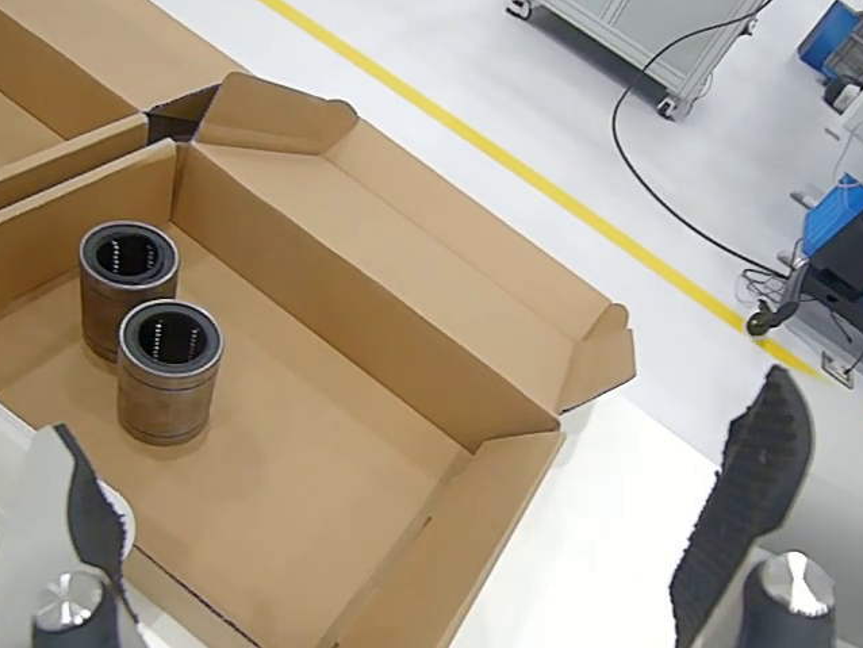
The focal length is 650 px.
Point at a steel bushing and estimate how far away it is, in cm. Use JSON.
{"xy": [129, 263], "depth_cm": 37.6}
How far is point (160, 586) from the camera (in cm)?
30.5
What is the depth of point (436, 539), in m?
0.384
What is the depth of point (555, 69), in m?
2.628
